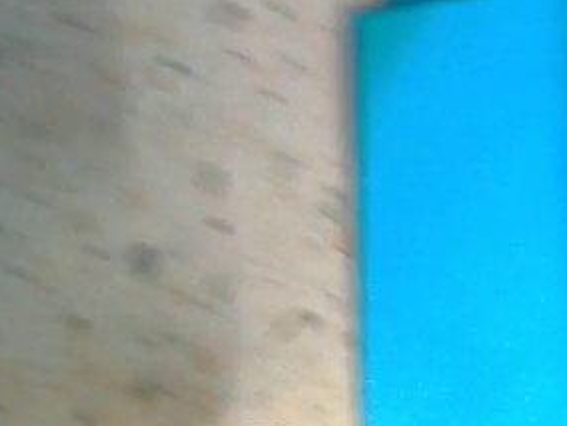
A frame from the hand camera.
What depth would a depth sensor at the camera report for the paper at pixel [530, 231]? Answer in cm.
About 13.0 cm
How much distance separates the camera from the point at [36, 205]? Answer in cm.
About 7.7 cm
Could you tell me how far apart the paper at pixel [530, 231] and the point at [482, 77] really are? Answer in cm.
About 3.2 cm
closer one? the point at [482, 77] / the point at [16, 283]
The point at [16, 283]
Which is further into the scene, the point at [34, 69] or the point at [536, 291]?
The point at [536, 291]
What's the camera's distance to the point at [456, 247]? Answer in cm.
About 11.9 cm
